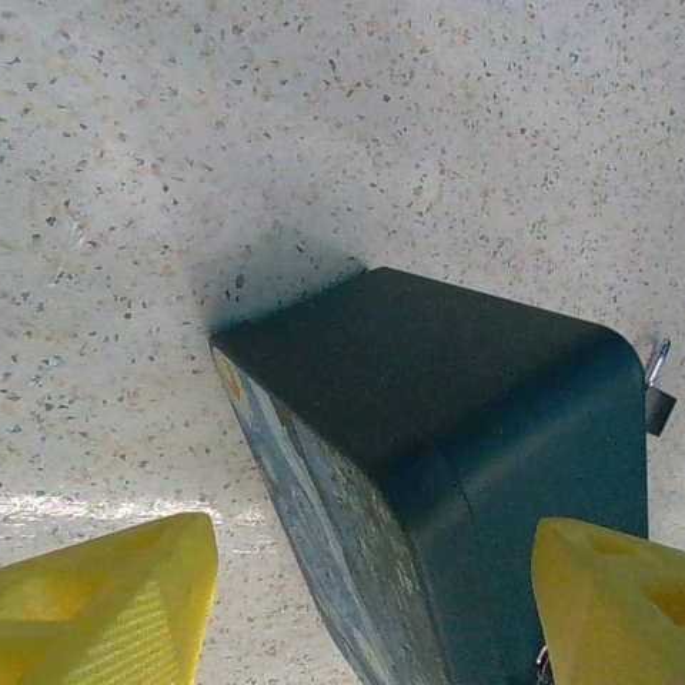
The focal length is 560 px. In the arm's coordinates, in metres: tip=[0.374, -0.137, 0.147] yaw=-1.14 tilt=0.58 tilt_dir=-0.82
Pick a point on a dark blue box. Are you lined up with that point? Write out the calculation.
Dark blue box: pixel (465, 414)
Spot straight below the gripper: (180, 343)
Offset right in the image ≈ 0.035 m
Offset up in the image ≈ 0.009 m (measured in the arm's xy plane; from this camera angle, the point appears below the landing spot)
Image right, in the arm's axes = (cos(yaw), sin(yaw)) = (cos(-1.14), sin(-1.14)) = (0.418, -0.909)
Image up, in the arm's axes = (-sin(yaw), cos(yaw)) = (0.909, 0.418)
Move = offset right · image right + offset up · image up = 0.035 · (0.418, -0.909) + 0.009 · (0.909, 0.418) = (0.023, -0.028) m
New position = tip + move = (0.374, -0.137) + (0.023, -0.028) = (0.397, -0.165) m
Length of the move = √(0.023² + (-0.028)²) = 0.036 m
Lined up (within 0.02 m)? 0.036 ≥ 0.02, so no
